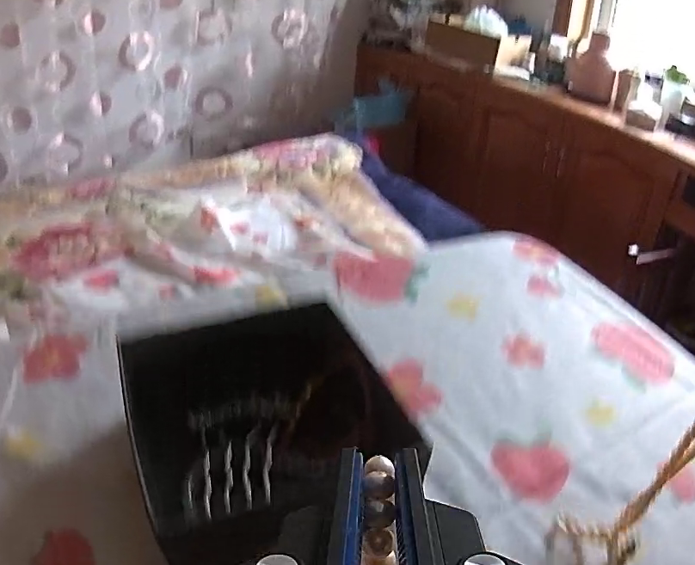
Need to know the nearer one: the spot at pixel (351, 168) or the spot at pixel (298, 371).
spot at pixel (298, 371)
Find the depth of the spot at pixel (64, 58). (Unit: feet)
5.3
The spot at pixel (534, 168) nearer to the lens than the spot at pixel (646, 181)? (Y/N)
N
